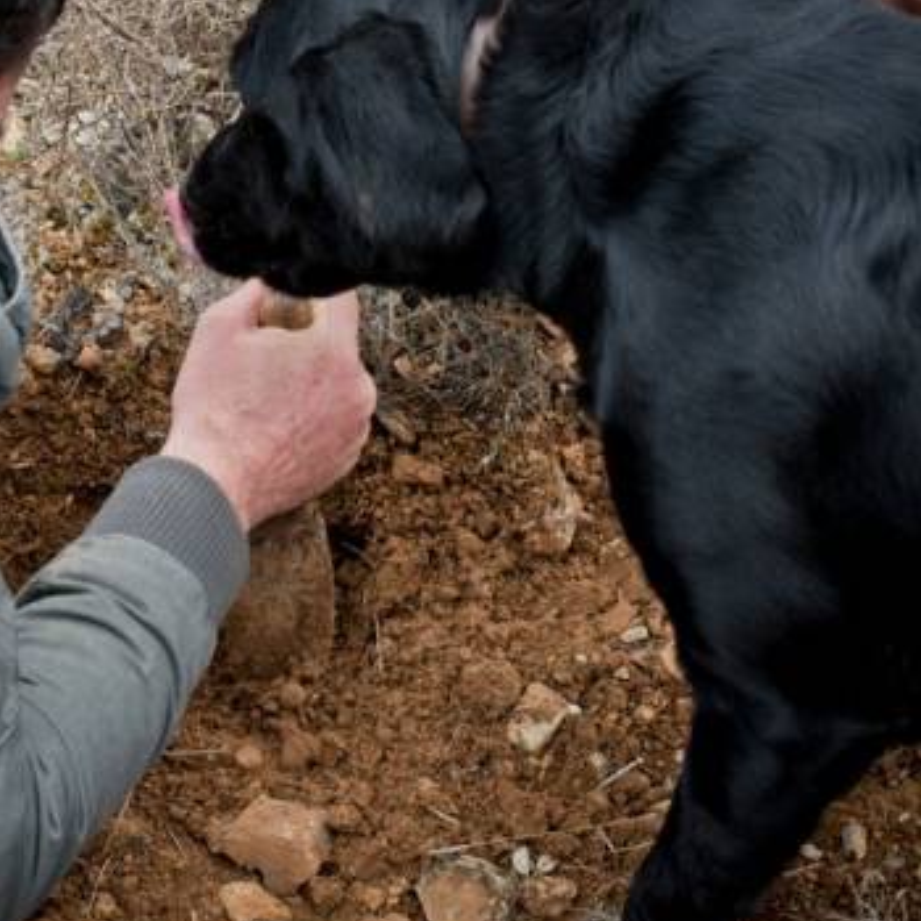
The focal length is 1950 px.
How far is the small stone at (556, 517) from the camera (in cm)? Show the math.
Endpoints: (563, 471), (547, 554)
True size ≈ 13.1 cm
Size in pixels = √((563 - 547)² + (554 - 471)²) = 85 px
Depth = focal length × true size / size in pixels = 1950 × 13.1 / 85 = 300.5 cm
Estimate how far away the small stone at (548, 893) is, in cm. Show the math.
Endpoints: (519, 895), (577, 895)
True size ≈ 7.8 cm
Size in pixels = 577 - 519 = 58 px
Depth = focal length × true size / size in pixels = 1950 × 7.8 / 58 = 262.2 cm
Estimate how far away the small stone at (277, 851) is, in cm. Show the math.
Endpoints: (225, 819), (313, 878)
True size ≈ 14.2 cm
Size in pixels = √((313 - 225)² + (878 - 819)²) = 106 px
Depth = focal length × true size / size in pixels = 1950 × 14.2 / 106 = 261.2 cm
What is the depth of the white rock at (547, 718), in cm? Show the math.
Endpoints: (559, 692), (518, 750)
True size ≈ 10.0 cm
Size in pixels = √((559 - 518)² + (750 - 692)²) = 71 px
Depth = focal length × true size / size in pixels = 1950 × 10.0 / 71 = 274.6 cm
